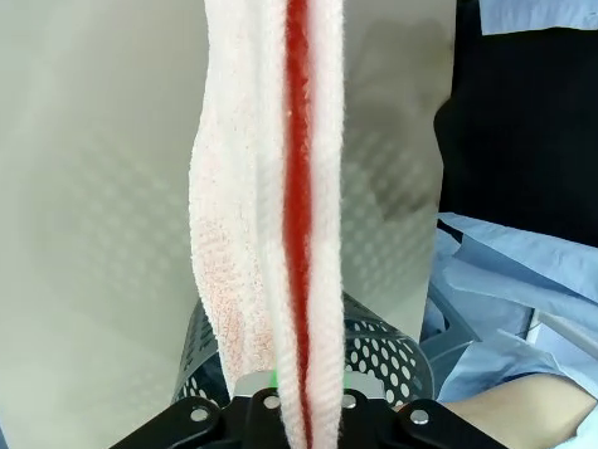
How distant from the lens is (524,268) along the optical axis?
42.7 cm

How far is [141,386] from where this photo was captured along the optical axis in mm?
524

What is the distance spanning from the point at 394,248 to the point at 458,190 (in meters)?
0.11

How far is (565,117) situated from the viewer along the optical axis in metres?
0.36

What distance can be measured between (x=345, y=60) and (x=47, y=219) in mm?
374

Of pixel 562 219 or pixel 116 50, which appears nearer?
pixel 562 219

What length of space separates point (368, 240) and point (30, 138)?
0.40 m

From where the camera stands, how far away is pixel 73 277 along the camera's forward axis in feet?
1.55

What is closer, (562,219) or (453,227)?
(562,219)

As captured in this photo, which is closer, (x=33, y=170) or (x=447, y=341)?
(x=33, y=170)

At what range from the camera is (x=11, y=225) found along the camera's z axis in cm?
43.9

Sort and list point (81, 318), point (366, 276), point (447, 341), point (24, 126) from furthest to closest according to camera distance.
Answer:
point (447, 341) → point (366, 276) → point (81, 318) → point (24, 126)

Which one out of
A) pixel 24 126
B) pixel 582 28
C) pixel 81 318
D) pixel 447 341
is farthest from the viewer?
pixel 447 341

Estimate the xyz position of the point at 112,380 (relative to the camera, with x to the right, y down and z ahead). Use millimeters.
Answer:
(-232, 195, 514)

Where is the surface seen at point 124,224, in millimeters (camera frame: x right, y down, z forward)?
(-190, 0, 470)

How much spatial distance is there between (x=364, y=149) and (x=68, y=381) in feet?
1.52

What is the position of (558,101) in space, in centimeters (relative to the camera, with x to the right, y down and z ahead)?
(24.2, -11.4, 36.7)

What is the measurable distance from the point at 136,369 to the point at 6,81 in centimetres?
36.8

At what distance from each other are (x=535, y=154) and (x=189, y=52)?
36.2 cm

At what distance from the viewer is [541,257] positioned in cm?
39.1

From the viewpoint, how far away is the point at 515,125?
41.8 cm

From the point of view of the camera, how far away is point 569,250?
36.6 centimetres

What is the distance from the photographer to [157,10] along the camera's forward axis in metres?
0.42
